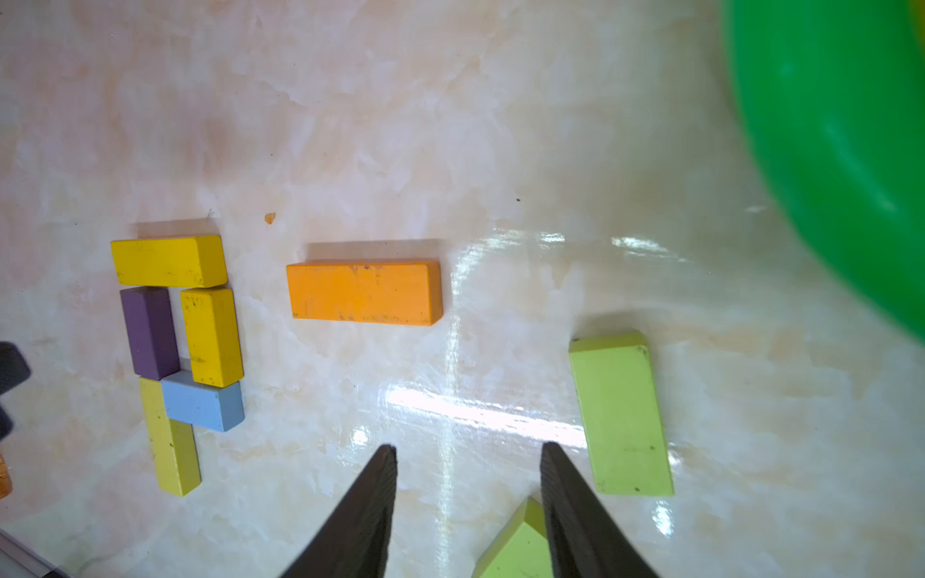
Please estimate the fingertips' distance from the orange block located at (374, 292).
[1] 4.4 centimeters
[2] 9.3 centimeters
2
Quick sanity check: is the yellow block located at (178, 261) closer than 40 centimeters to the end effector tips?
[1] Yes
[2] No
1
How far ahead along the tool axis is the green block located at (612, 366) from the TCP?
[1] 8.7 centimeters
[2] 39.0 centimeters
[3] 18.4 centimeters
[4] 4.1 centimeters
4
What would it take, sideways and vertically, for the arm to point at the green block located at (612, 366)?
[1] 6.0 centimeters to the left, 0.1 centimeters up
[2] 6.0 centimeters to the right, 0.1 centimeters up
2
